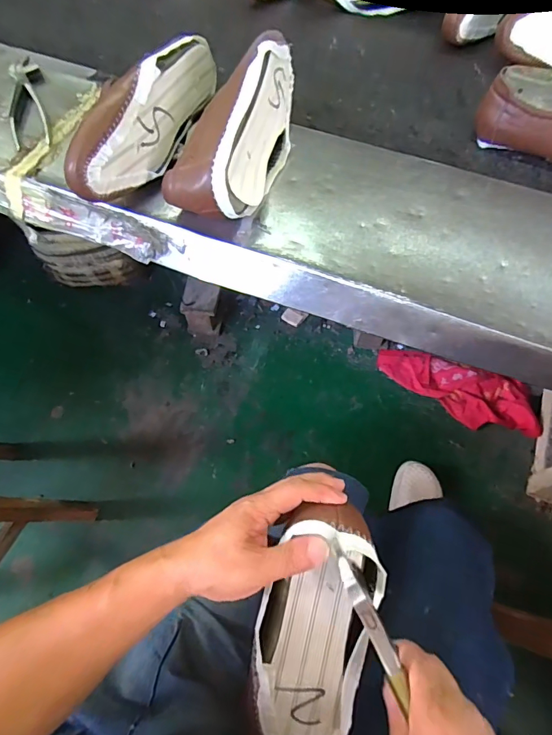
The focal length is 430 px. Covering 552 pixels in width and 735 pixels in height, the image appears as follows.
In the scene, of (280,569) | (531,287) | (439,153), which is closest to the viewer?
(280,569)

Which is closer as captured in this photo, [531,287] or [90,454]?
[531,287]

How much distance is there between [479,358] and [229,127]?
0.35 metres

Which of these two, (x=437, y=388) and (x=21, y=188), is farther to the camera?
(x=437, y=388)

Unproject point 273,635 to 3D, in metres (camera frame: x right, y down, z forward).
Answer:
(-0.002, 0.223, 0.360)

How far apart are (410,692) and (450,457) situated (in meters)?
0.88

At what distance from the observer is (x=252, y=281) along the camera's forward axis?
0.49 meters

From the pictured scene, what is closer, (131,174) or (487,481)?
(131,174)

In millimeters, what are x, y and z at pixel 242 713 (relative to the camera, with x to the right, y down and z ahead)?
(-29, 308, 385)

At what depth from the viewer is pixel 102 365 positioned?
119.5 centimetres

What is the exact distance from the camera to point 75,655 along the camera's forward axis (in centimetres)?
29.9

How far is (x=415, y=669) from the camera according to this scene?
0.31 meters

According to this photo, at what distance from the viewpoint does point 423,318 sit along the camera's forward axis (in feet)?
1.44

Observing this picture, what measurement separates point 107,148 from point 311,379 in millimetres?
821

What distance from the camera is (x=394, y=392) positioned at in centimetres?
116.9

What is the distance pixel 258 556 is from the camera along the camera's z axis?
1.068ft

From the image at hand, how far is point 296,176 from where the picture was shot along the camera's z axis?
20.82 inches

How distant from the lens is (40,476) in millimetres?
1026

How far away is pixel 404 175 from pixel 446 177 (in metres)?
0.05

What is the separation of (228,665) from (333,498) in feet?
0.64

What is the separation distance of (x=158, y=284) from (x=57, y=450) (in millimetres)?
547

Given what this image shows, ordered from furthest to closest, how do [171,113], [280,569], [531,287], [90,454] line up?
[90,454]
[171,113]
[531,287]
[280,569]

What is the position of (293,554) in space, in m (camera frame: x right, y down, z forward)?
(0.013, 0.140, 0.323)
